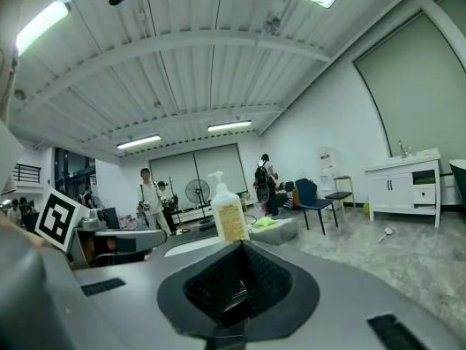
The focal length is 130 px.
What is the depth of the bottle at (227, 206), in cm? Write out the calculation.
Actual span ≈ 9.7 cm
Endpoints: (212, 210), (240, 203)
Apparent span = √((240 - 212)² + (210 - 203)²) = 29 px
Distance = focal length × actual span / apparent span = 130 × 9.7 / 29 = 43.5 cm
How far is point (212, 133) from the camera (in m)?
4.418
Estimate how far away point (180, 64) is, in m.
1.559
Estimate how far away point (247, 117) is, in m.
3.928
